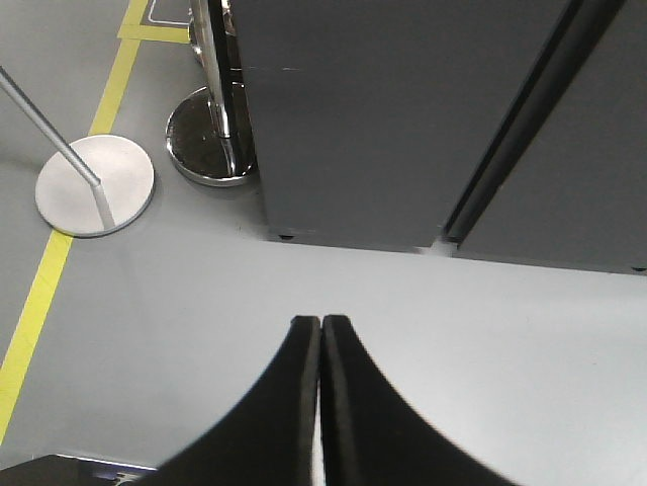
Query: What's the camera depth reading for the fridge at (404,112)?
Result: 73.4 centimeters
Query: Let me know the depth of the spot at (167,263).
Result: 116.5 centimeters
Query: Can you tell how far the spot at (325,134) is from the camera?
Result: 79.1 centimeters
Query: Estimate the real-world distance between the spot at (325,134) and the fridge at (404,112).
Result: 13.2 centimeters
